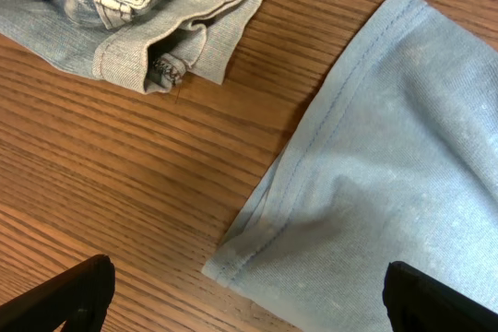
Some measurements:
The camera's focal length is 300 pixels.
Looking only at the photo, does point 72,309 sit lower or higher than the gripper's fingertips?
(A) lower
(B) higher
A

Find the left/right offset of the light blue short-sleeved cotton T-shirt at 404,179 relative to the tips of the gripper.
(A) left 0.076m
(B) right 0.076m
B

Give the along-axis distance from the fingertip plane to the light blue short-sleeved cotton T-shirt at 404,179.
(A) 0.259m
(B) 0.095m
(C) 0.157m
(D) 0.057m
D

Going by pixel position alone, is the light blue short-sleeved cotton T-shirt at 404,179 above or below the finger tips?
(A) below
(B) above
B

